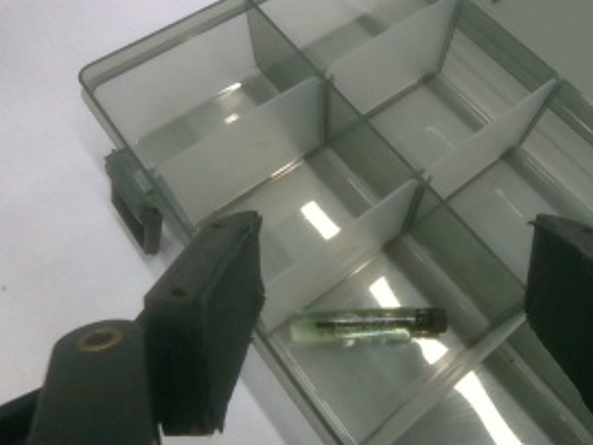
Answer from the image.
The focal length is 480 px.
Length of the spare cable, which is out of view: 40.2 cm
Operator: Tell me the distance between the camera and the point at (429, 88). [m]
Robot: 0.199 meters
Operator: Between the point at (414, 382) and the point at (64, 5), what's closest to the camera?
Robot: The point at (414, 382)
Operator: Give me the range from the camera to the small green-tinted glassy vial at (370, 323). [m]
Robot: 0.159 meters
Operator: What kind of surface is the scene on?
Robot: A plain white surface
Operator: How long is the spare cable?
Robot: 40.2 cm
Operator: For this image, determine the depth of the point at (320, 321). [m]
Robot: 0.161 meters
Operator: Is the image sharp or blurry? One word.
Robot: Blurry
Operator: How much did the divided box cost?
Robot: Can't tell from the photo
